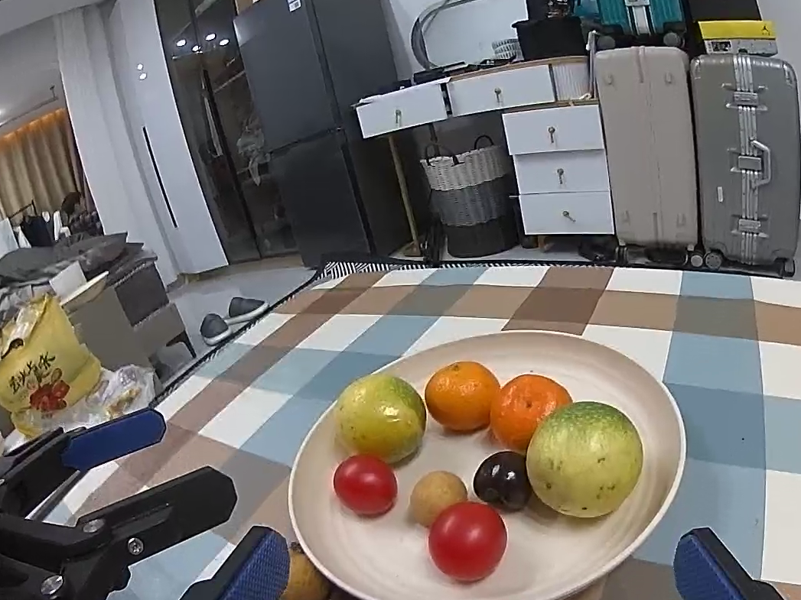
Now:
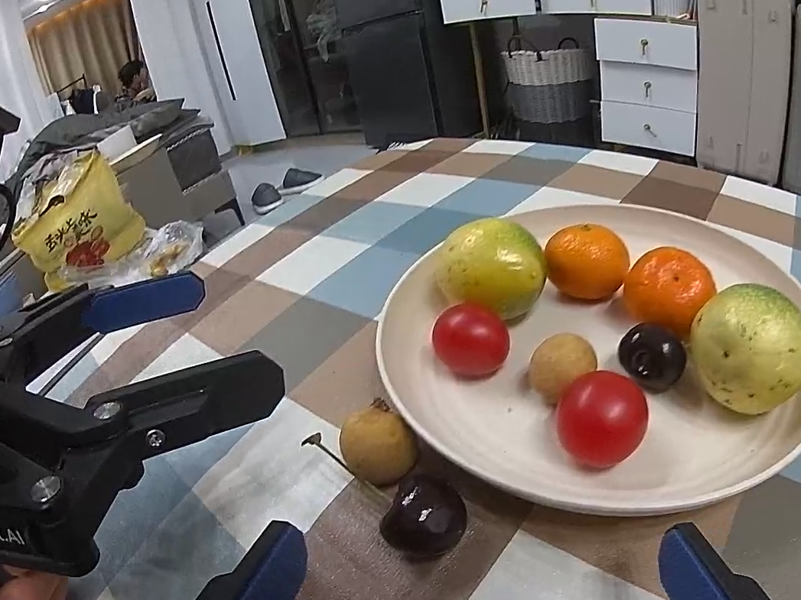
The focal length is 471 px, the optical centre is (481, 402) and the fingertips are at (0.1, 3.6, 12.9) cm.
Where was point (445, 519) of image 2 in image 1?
out of view
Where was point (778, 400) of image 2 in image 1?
[616, 499]
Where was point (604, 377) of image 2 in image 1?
[464, 508]
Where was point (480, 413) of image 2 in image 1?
[378, 545]
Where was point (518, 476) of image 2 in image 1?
[406, 598]
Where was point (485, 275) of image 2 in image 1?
[368, 430]
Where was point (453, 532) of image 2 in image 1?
out of view
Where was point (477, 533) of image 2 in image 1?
out of view
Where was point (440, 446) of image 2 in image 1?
[339, 582]
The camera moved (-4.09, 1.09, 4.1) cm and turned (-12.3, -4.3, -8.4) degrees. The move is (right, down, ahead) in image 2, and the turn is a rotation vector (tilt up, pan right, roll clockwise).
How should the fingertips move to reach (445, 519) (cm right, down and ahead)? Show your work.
Same point in image 1: out of view, so can't triangulate
Depth by eye ≈ 15.2 cm
Right of the camera = (x - centre x) * depth / focal length = (445 - 481) * 15.2 / 471 = -1.2 cm
Down from the camera = (y - centre y) * depth / focal length = (519 - 402) * 15.2 / 471 = 3.8 cm
From the fingertips = (right, down, depth) - fingertips = (-1.2, 3.8, 15.2) - (0.1, 3.6, 12.9) = (-1.3, 0.2, 2.3) cm
Between the fingers? no
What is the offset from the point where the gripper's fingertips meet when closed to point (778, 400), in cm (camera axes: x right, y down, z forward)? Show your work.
Same point in image 1: (616, 499)
Lens distortion: too large to triangulate
Depth by eye ≈ 15.3 cm
Right of the camera ≈ 11.3 cm
Down from the camera ≈ -0.1 cm
From the fingertips = (right, down, depth) - fingertips = (11.3, -0.1, 15.3) - (0.1, 3.6, 12.9) = (11.2, -3.7, 2.4) cm
Between the fingers? no
